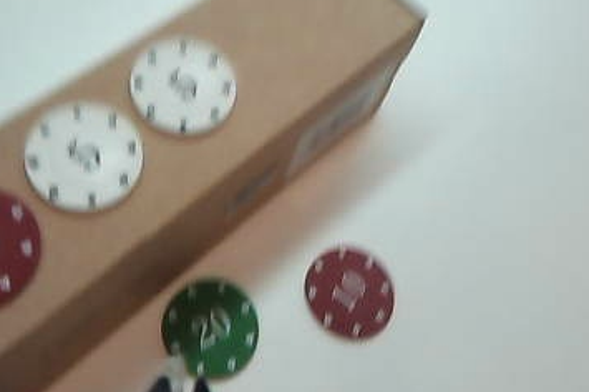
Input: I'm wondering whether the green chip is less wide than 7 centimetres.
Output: Yes
